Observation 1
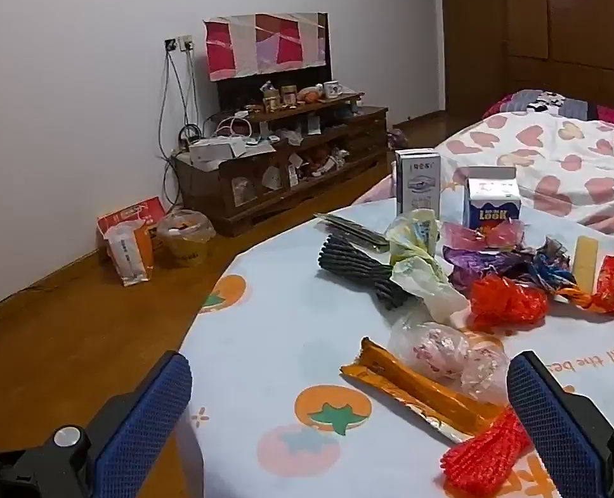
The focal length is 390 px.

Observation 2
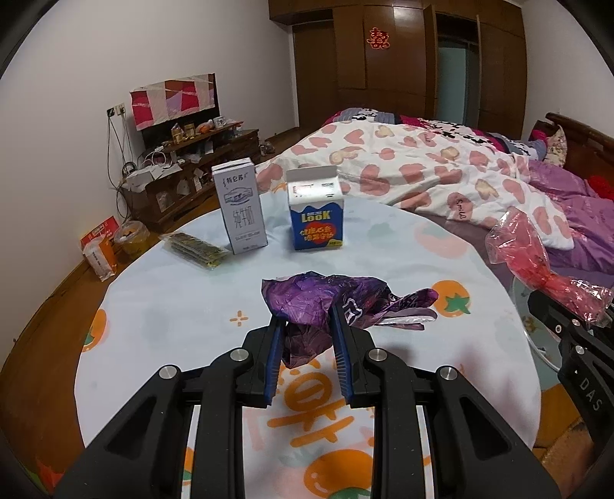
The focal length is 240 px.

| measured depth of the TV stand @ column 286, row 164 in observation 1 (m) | 2.17 |
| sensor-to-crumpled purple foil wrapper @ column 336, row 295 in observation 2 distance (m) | 0.12 |
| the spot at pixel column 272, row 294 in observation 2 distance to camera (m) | 0.11 |
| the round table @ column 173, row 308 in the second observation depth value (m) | 0.26 |
